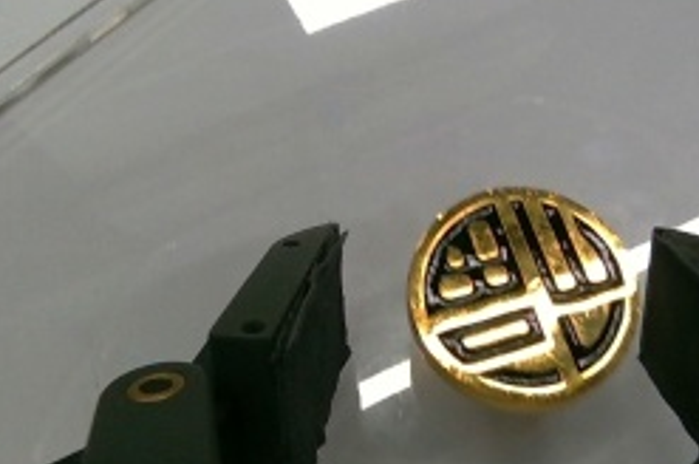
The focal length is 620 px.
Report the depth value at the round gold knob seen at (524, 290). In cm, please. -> Roughly 9.0 cm.
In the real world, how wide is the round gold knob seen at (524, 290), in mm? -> Roughly 32 mm.
